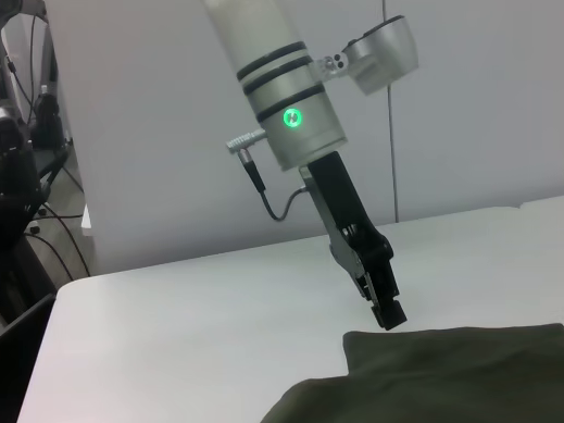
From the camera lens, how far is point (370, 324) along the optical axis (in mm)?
617

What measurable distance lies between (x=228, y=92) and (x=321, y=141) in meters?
0.338

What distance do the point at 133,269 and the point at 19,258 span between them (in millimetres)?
1014

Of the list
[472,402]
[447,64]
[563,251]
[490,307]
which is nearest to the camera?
[472,402]

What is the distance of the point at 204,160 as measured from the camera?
84.2 cm

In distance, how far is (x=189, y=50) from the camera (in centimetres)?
79.3

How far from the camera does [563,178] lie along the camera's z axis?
93.7 centimetres

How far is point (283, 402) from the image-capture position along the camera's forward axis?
0.495 meters

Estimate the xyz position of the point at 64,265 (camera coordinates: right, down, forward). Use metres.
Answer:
(-0.630, 0.157, 1.945)

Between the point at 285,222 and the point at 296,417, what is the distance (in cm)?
43.2

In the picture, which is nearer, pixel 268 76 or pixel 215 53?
pixel 268 76

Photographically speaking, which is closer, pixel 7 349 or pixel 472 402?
pixel 472 402

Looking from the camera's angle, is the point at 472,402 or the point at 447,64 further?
the point at 447,64

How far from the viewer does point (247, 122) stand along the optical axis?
834mm

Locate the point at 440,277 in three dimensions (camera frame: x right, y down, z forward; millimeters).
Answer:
(170, 71, 700)

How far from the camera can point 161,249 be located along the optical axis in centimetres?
87.1

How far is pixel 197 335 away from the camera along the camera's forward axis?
64.0cm

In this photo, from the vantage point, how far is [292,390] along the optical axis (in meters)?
0.506

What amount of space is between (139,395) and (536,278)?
1.321ft

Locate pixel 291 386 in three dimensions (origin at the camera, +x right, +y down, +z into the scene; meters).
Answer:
(0.008, 0.136, 0.514)

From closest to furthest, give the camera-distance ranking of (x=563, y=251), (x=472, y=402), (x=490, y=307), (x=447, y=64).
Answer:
(x=472, y=402), (x=490, y=307), (x=563, y=251), (x=447, y=64)

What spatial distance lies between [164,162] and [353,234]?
14.95 inches

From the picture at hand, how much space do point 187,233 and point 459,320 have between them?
0.398m
